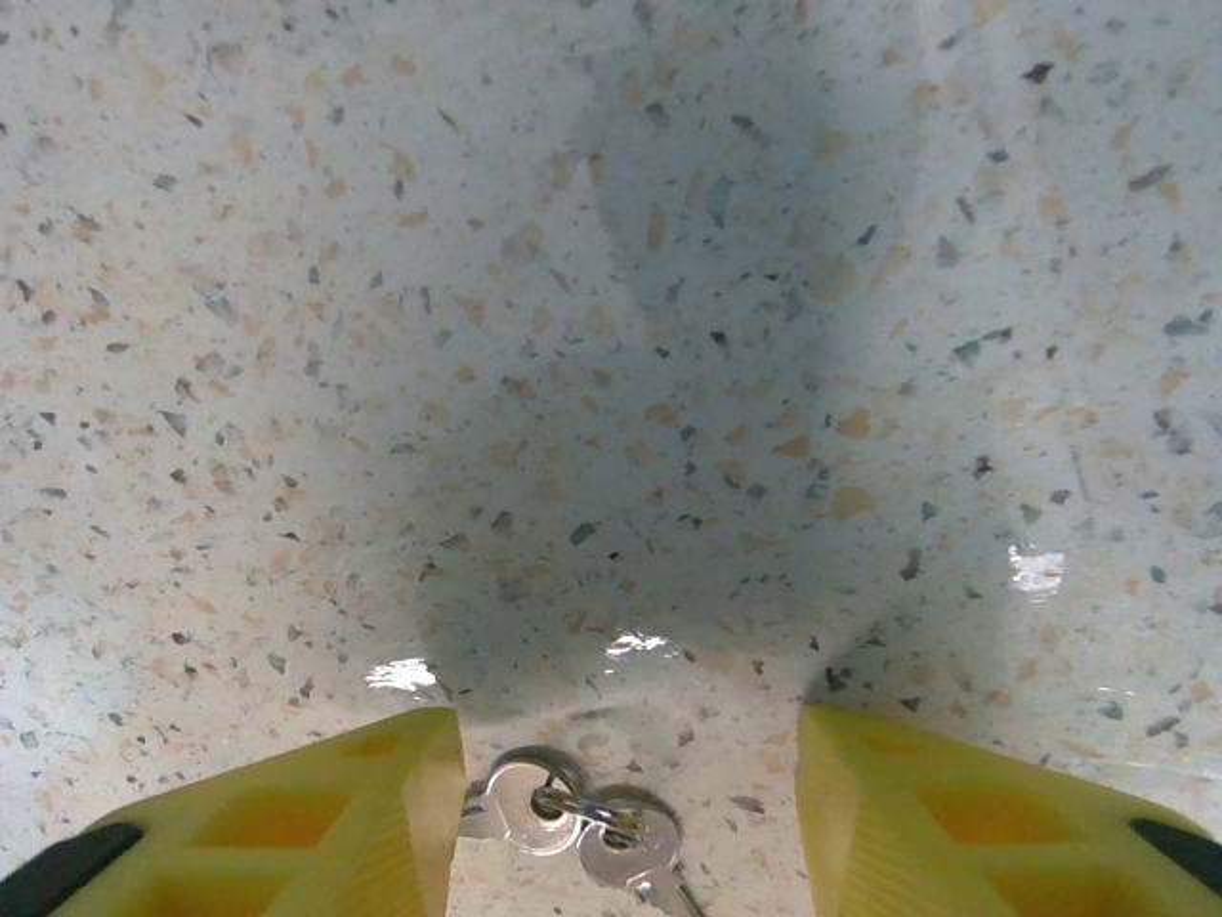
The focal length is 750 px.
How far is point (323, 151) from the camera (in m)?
0.074
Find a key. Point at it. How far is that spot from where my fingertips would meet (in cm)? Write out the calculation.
Where the fingertips would meet: at (624, 744), depth ≈ 9.3 cm
Key: at (571, 812), depth ≈ 10.2 cm
Forward = object depth − fingertip depth = 10.2 − 9.3 = 0.9 cm
Right of the fingertips ≈ -0.7 cm
Down from the fingertips ≈ 1.3 cm
Distance = √(forward² + right² + down²) = √(0.9² + (-0.7)² + 1.3²) = 1.7 cm
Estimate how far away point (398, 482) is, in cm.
8.7
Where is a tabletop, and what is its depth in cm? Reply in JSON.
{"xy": [571, 287], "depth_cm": 7.5}
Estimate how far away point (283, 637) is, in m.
0.099
